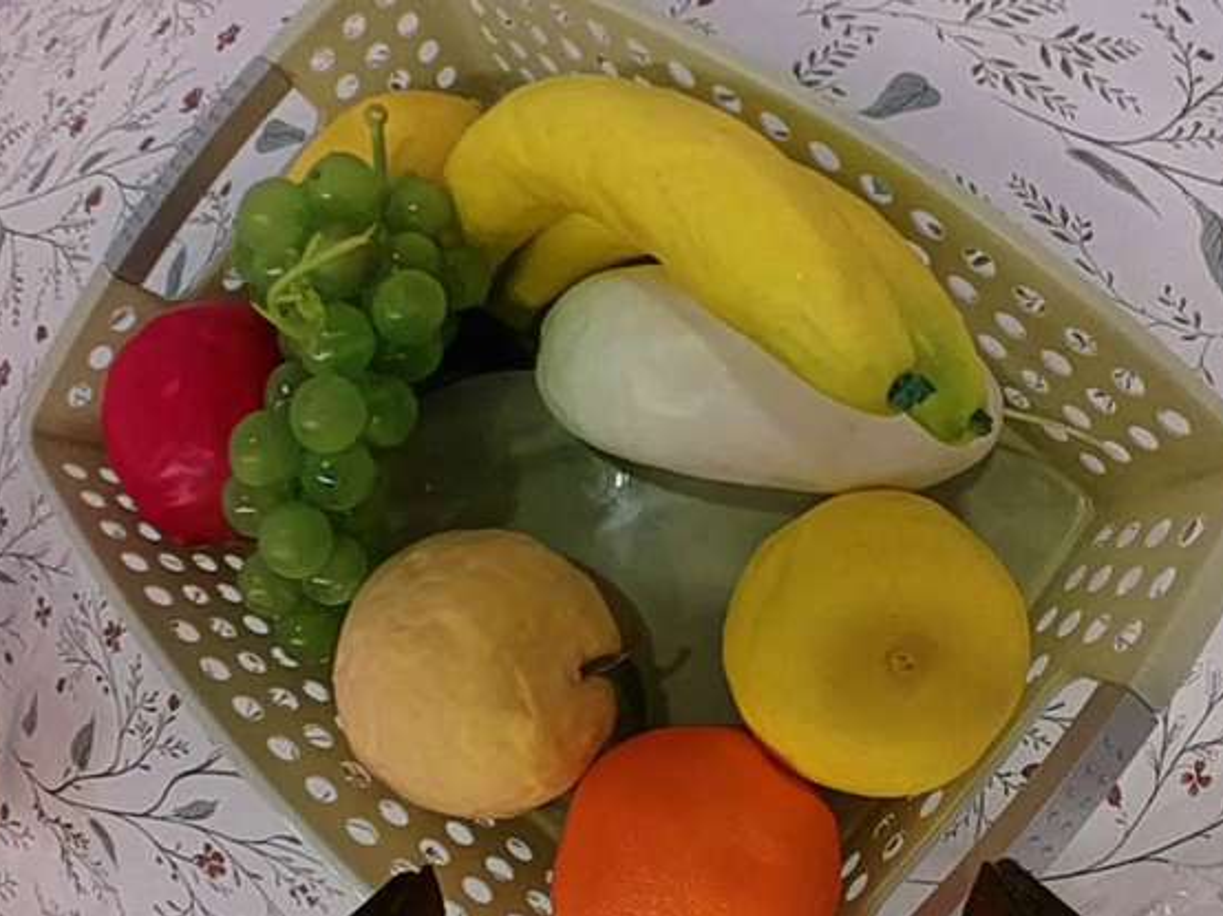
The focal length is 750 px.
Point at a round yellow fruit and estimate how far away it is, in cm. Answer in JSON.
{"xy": [875, 623], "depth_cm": 15.3}
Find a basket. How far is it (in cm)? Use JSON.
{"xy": [1124, 539], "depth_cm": 17.9}
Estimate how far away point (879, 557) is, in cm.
15.8
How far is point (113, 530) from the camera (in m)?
0.18
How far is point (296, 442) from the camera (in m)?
0.16
